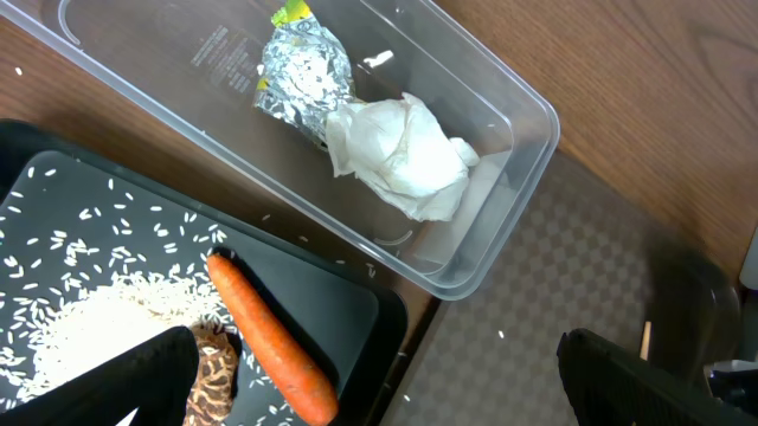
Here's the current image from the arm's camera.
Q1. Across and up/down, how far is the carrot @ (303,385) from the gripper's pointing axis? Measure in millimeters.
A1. left: 51 mm, down: 141 mm

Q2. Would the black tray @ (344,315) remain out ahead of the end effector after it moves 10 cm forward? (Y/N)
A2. Y

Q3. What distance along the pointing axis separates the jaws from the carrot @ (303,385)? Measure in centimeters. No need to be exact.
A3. about 11 cm

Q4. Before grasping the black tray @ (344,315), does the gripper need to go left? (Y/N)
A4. Y

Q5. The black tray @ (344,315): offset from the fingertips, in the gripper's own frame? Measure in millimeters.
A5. left: 28 mm, down: 123 mm, forward: 154 mm

